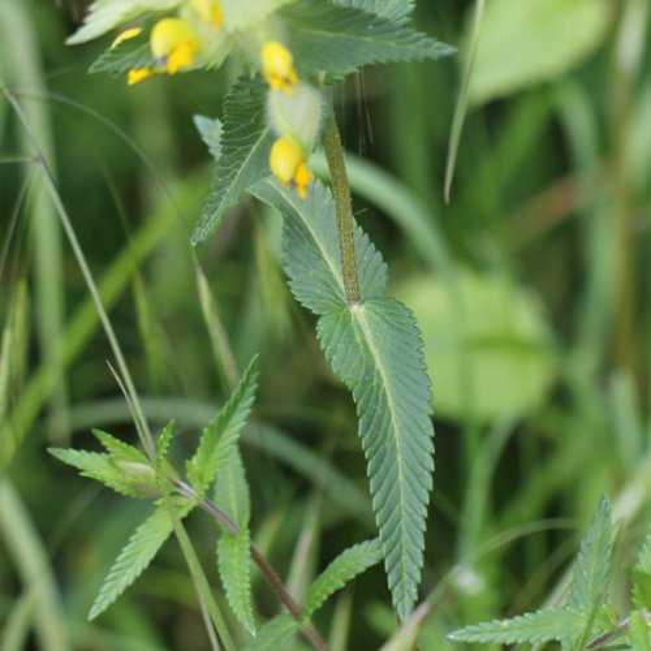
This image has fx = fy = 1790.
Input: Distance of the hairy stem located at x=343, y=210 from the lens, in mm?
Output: 295
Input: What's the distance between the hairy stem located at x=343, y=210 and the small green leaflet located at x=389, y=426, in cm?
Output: 3.7
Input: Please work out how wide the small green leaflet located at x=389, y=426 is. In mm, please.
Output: 12
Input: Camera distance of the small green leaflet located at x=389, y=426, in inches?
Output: 11.7
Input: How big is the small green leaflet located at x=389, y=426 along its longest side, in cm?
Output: 5.3
